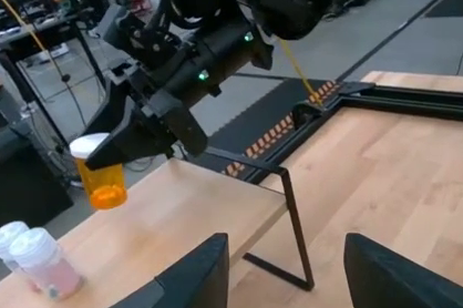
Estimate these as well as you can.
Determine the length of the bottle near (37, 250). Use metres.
~0.065 metres.

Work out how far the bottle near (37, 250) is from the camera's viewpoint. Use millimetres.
~289 millimetres.

